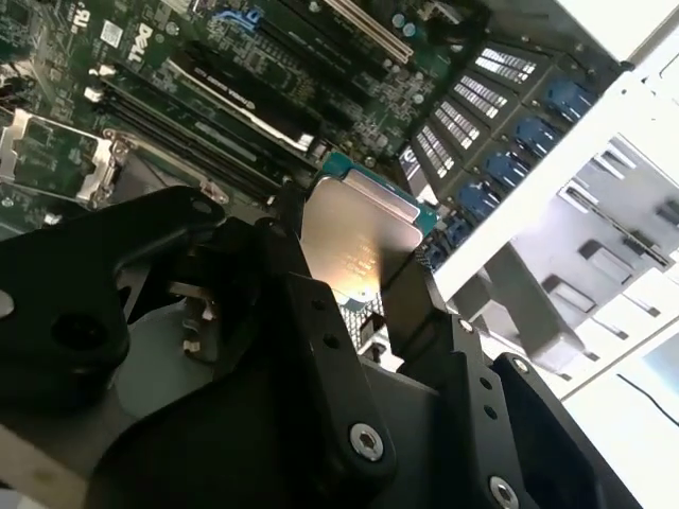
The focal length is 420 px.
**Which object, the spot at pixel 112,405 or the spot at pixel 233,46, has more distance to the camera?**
the spot at pixel 233,46

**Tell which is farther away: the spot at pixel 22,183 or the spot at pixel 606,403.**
the spot at pixel 606,403

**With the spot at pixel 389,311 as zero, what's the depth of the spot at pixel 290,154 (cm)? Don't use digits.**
eighteen centimetres

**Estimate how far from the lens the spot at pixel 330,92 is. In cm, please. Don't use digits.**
thirty centimetres

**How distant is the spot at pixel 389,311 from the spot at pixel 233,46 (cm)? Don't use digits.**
twenty-three centimetres

